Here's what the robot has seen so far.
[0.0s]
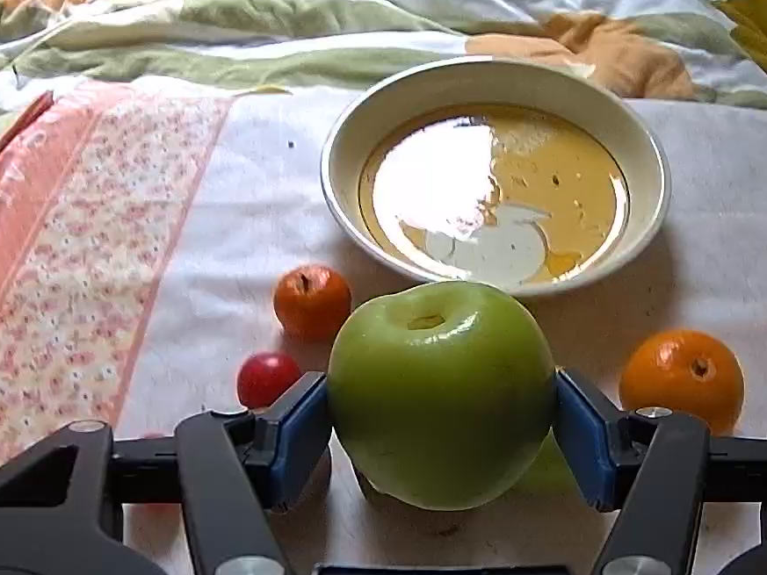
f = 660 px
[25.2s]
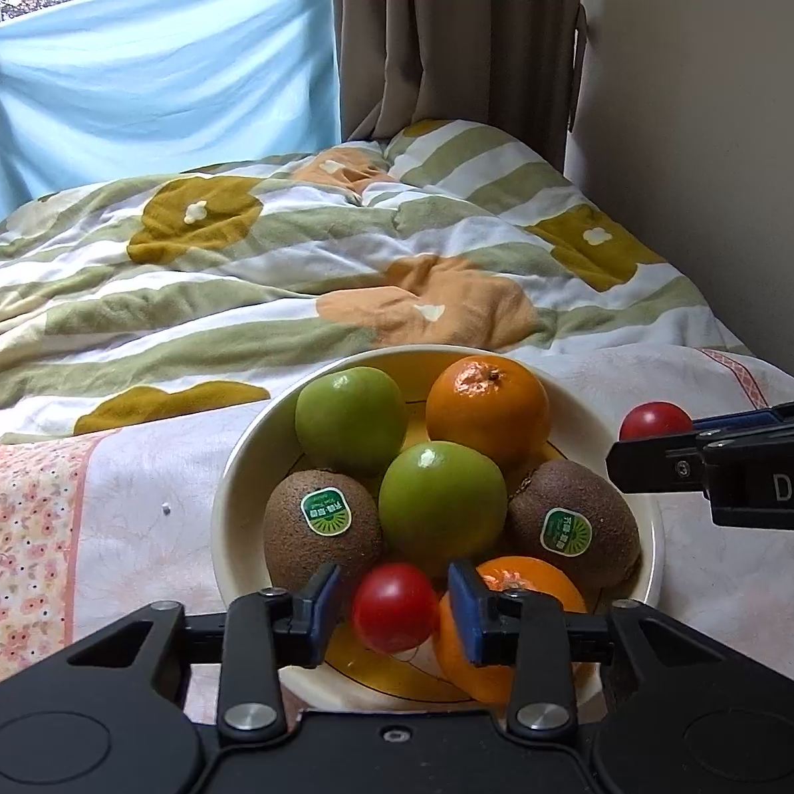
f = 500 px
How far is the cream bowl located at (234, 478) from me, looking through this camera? approx. 21.6 centimeters
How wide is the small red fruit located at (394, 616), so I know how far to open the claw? approx. 2.8 centimeters
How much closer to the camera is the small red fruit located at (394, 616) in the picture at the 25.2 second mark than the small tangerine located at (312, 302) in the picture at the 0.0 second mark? 16.5 centimeters
